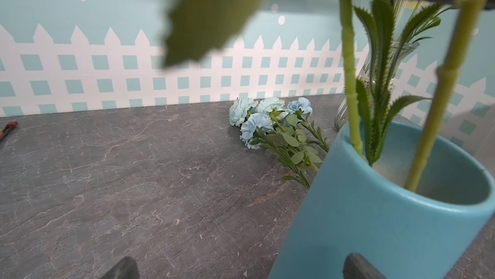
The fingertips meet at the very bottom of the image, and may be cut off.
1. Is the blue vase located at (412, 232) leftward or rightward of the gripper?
Right!
